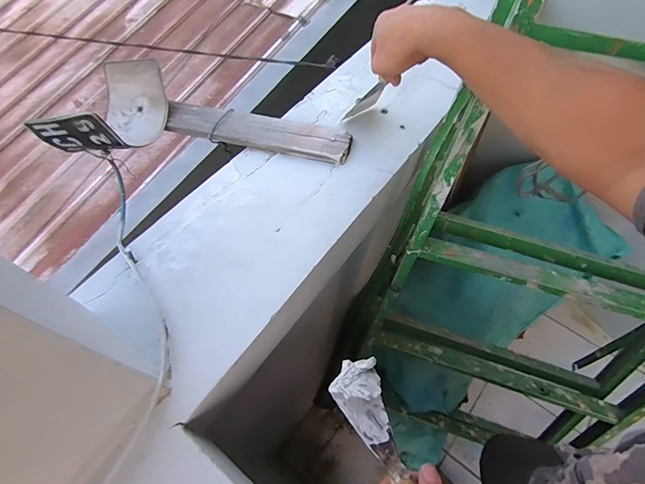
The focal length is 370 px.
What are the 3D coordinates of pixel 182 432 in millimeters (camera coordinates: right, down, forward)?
(-141, 191, 367)

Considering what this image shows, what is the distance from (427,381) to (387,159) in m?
0.570

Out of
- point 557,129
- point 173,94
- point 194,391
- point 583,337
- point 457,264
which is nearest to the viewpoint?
point 557,129

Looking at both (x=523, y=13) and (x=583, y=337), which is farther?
(x=583, y=337)

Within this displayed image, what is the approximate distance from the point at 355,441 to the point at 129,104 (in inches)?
42.30

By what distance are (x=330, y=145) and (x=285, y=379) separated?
1.473 feet

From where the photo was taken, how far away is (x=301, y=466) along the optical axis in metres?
1.110

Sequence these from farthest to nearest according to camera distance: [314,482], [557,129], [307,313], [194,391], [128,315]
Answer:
1. [314,482]
2. [307,313]
3. [128,315]
4. [194,391]
5. [557,129]

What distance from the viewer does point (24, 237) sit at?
80.98 inches

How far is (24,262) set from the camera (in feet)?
5.870

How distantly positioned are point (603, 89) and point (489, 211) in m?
0.804

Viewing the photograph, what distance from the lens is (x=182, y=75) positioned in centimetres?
223.0

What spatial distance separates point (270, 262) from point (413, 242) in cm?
23.9

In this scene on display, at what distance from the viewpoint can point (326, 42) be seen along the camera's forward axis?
2.267 metres

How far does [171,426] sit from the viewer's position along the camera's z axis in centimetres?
37.0

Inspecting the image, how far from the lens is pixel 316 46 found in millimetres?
2260

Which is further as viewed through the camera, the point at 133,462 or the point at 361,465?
the point at 361,465

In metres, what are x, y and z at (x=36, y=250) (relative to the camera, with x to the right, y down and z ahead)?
(-1.464, 0.041, 1.878)

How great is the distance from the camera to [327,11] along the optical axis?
227.9 cm

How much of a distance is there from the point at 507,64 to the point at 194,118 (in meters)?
0.480

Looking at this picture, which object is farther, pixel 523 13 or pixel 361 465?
pixel 361 465

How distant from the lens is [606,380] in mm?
781

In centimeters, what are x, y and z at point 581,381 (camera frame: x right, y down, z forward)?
(55.3, 29.7, 78.1)
